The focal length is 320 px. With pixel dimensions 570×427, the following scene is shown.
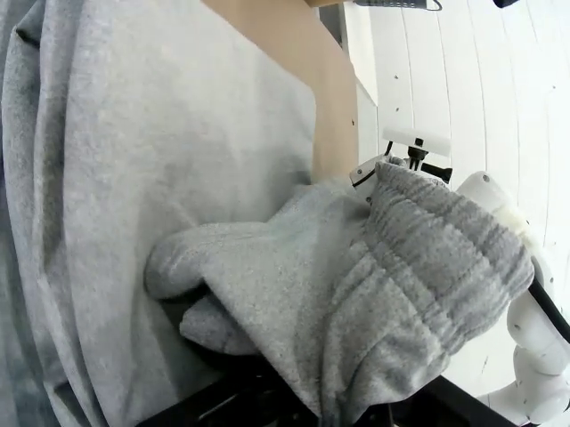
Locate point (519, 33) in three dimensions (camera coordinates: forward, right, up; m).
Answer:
(1.135, 1.220, 0.958)

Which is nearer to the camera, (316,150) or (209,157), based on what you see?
(209,157)

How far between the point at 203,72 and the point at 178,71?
0.92 inches

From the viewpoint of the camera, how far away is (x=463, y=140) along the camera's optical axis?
4.575ft

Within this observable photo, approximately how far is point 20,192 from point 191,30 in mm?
136

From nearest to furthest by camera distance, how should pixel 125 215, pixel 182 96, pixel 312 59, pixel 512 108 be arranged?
pixel 125 215
pixel 182 96
pixel 312 59
pixel 512 108

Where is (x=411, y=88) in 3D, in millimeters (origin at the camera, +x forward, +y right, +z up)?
(1416, 629, 639)

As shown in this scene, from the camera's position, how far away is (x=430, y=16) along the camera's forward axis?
1.291m

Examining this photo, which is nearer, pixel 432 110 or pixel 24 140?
pixel 24 140

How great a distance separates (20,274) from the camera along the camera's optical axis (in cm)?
8.5

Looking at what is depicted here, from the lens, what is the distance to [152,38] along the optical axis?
0.139m

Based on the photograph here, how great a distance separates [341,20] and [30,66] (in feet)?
2.341

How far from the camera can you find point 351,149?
61.4 cm

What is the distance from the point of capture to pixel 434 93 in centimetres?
138.8

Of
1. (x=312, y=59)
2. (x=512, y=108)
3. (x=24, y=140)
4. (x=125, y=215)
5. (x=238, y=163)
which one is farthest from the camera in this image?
(x=512, y=108)

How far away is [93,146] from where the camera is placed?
11.4cm

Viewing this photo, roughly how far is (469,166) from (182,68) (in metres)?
1.603

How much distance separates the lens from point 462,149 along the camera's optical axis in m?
1.407

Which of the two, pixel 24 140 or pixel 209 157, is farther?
pixel 209 157

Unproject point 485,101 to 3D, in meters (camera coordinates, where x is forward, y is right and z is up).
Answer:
(1.309, 1.003, 0.579)

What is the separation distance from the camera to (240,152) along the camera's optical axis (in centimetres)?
22.5

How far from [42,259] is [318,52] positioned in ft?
1.383

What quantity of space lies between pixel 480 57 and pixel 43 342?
180.3cm
